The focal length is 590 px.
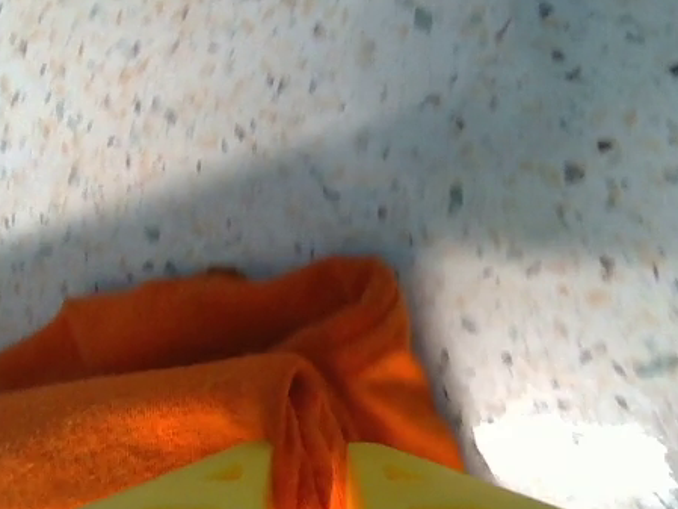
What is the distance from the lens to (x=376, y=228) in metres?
0.118

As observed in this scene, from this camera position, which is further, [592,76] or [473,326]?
[473,326]

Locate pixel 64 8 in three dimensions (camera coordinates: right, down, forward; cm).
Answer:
(-6.0, -5.4, 12.5)

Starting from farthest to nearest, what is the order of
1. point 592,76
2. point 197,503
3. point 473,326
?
point 473,326, point 592,76, point 197,503

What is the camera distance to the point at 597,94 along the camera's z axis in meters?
0.097

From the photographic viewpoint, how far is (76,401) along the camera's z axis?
121 mm

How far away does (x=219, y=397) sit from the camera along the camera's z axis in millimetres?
107

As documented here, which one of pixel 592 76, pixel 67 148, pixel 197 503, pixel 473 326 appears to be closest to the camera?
pixel 197 503

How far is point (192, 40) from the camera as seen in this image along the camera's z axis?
0.386ft

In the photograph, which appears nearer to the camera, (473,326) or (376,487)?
(376,487)

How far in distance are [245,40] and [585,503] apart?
0.116 m

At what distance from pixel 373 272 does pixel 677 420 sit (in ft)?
0.202

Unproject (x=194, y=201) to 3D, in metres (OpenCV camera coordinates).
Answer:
(-0.033, -0.012, 0.131)

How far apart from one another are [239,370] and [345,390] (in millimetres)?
21

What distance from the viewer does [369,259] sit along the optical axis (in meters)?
0.119

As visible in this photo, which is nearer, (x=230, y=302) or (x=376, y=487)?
(x=376, y=487)

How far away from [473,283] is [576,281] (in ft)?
0.059

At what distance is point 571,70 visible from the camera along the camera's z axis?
0.097 metres

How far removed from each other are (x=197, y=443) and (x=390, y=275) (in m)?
0.048

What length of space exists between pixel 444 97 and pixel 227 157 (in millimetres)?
47

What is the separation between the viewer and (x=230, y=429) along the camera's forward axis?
10.5 cm

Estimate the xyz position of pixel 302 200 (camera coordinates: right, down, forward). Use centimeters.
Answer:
(-0.8, -1.1, 12.2)

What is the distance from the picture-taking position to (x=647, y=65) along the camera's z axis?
0.305 ft
